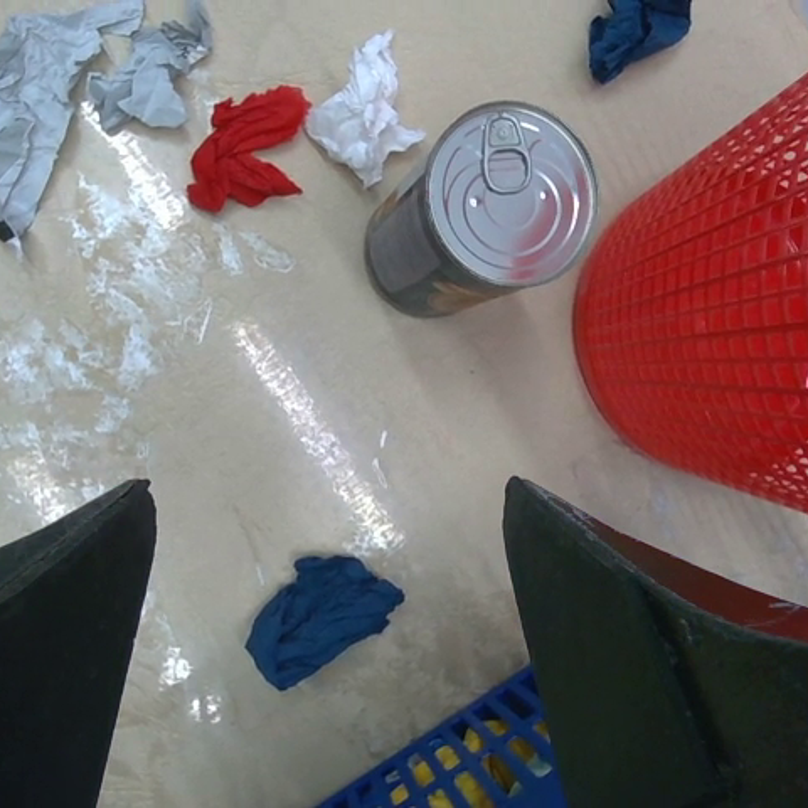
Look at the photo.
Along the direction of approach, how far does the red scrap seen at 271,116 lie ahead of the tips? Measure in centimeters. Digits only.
25.9
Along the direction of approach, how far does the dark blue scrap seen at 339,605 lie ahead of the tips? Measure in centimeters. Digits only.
6.3
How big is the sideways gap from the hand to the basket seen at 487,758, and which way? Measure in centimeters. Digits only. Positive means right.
7.7
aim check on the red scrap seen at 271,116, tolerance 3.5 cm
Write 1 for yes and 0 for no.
0
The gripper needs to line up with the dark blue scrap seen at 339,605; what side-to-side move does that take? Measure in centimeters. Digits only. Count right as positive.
0.4
